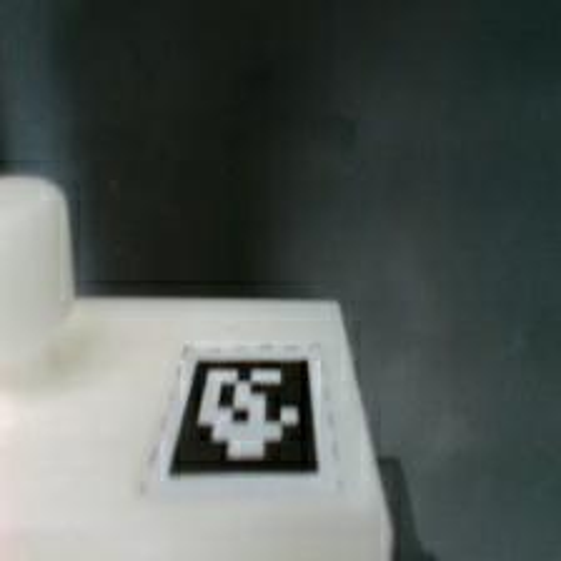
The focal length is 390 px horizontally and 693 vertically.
Question: What's the z-distance of the spot at pixel (201, 149) from the camera?
Answer: 130 millimeters

Question: How much distance separates the camera from the spot at pixel (286, 219)?
Answer: 135 millimeters

Question: camera to the spot at pixel (276, 96) distance pls
Answer: 126 millimeters

